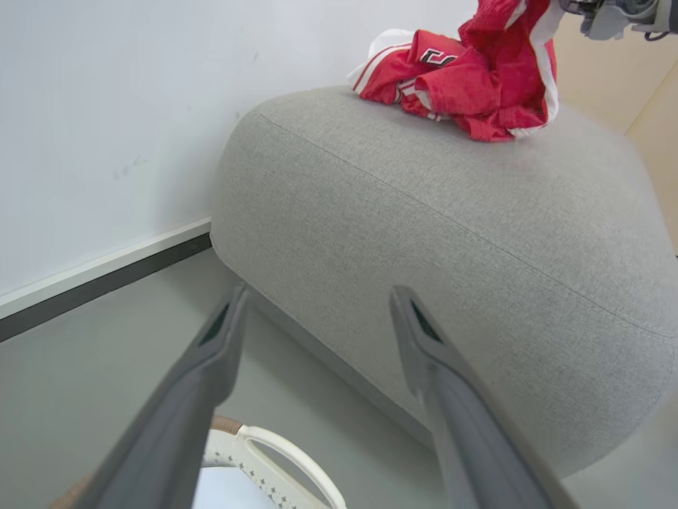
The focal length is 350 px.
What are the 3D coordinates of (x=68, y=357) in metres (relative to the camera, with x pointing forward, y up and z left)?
(0.435, -0.142, 0.374)

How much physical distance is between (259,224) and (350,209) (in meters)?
0.131

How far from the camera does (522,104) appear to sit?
1.402ft

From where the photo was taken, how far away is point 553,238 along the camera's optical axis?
325 millimetres

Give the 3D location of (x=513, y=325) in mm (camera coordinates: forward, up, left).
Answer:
(308, -62, -151)

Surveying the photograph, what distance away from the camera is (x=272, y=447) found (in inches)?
11.03

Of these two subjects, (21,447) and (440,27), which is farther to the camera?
(440,27)

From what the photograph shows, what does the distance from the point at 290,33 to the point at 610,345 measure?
60.8cm

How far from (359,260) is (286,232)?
0.099 meters

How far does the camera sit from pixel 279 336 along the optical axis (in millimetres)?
568

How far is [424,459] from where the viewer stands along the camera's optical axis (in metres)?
0.480

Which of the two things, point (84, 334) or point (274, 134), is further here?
point (84, 334)

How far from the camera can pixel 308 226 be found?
0.389 metres

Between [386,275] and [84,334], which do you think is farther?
[84,334]

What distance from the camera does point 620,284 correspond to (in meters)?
0.307

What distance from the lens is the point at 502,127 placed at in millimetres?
429

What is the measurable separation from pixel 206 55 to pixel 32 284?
15.59 inches

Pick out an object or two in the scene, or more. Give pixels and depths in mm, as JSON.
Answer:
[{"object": "dark baseboard", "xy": [36, 312], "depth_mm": 442}]
